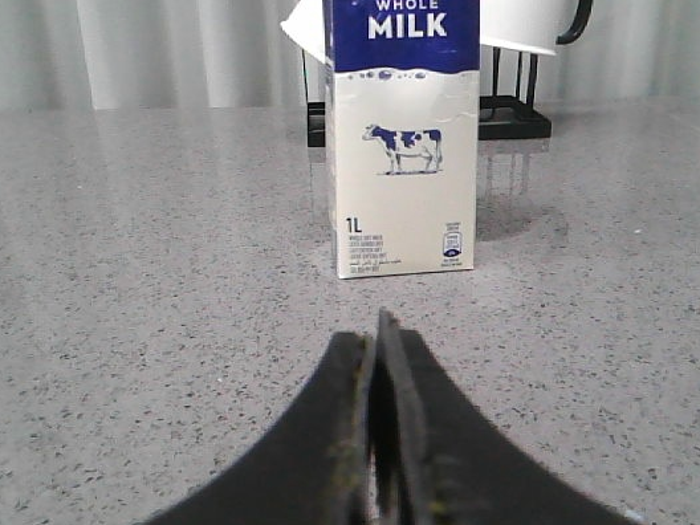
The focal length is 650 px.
<question>Check whether pixel 158,365 lies at a greater depth than pixel 354,358.</question>
<answer>yes</answer>
<question>Is the distance from the camera to pixel 279,89 smaller than the distance from the camera to pixel 351,382?</question>
<answer>no</answer>
<question>what depth is pixel 431,336 at
(Unit: cm) Roughly is fine. Reply in plain English.</question>
<answer>Roughly 30 cm from the viewpoint.</answer>
